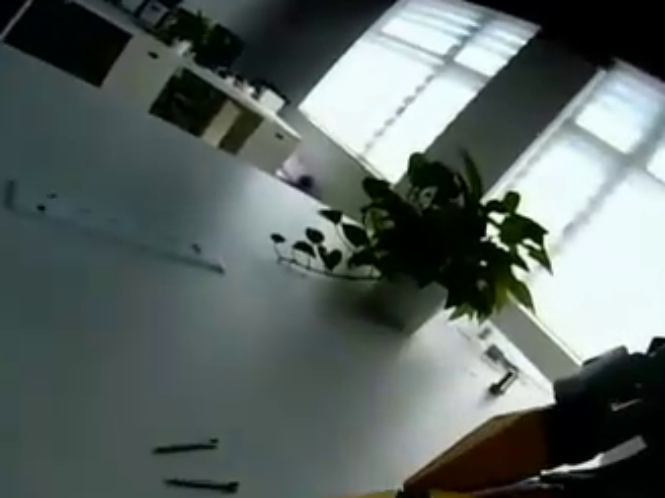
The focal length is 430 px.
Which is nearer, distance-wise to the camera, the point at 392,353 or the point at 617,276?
the point at 392,353

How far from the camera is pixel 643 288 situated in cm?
189.9

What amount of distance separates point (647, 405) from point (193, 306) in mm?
408

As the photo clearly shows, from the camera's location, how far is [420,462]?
0.45 m

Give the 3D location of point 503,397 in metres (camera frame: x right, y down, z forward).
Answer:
(0.413, 0.360, 0.938)

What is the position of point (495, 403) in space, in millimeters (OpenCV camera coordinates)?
(356, 340, 851)

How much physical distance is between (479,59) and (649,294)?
7.572 feet

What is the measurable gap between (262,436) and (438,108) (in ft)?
10.87

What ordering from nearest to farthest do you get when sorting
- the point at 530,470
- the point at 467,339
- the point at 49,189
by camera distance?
the point at 530,470 → the point at 49,189 → the point at 467,339

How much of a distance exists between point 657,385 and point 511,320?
2.36 meters

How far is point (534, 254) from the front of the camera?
757mm

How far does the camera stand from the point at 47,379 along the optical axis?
0.758 ft

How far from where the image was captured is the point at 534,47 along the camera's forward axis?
2.76m

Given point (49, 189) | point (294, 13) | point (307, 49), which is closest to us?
point (49, 189)

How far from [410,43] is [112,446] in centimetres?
413.9

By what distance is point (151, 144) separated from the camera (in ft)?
2.50

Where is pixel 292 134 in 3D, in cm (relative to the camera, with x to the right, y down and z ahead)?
(-33.2, -91.9, 335.9)

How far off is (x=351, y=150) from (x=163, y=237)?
10.748 ft

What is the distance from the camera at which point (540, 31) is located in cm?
277.2

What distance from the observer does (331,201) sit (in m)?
3.59

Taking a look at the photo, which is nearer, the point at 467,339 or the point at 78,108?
the point at 78,108

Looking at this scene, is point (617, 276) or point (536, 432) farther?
point (617, 276)

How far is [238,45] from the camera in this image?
137.45 inches
